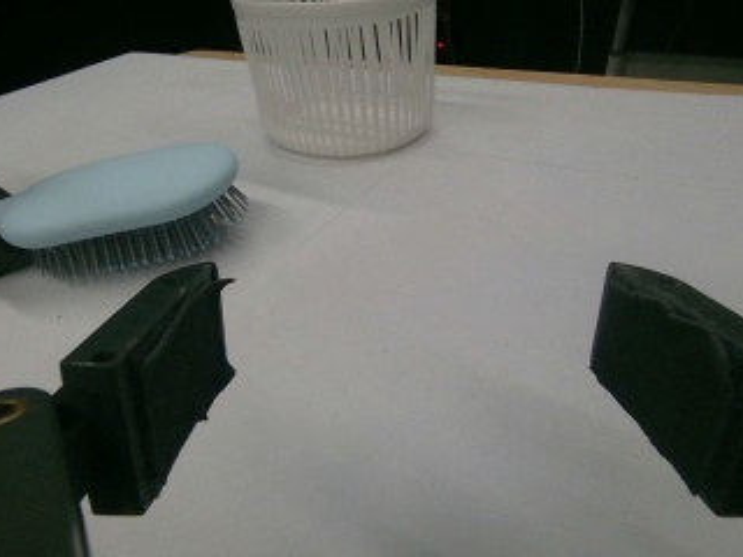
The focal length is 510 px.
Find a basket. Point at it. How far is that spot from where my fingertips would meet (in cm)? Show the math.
Where the fingertips would meet: at (408, 307), depth ~ 11.2 cm
Basket: at (340, 52), depth ~ 28.4 cm
Ahead = object depth - fingertip depth = 28.4 - 11.2 = 17.2 cm
Right of the fingertips ~ -2.5 cm
Down from the fingertips ~ -13.4 cm
Distance = sqrt(ahead**2 + right**2 + down**2) = sqrt(17.2**2 + (-2.5)**2 + (-13.4)**2) = 21.9 cm
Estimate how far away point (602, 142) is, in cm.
31.6
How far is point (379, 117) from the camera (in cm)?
31.3
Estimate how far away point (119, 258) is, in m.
0.248
